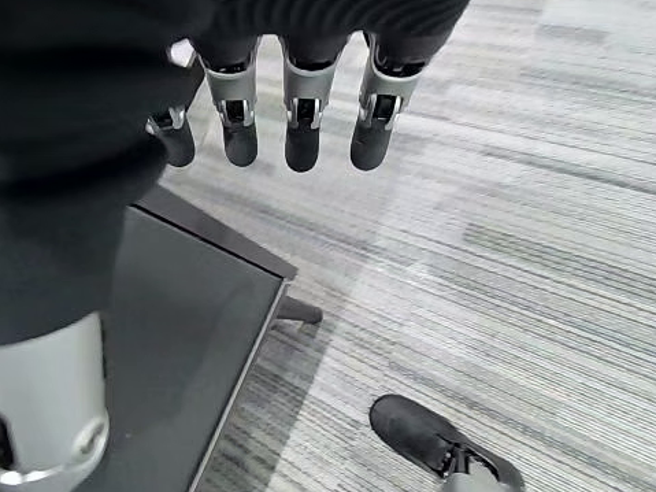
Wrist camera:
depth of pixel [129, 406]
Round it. 27 cm
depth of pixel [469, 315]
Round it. 60 cm
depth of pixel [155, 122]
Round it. 13 cm
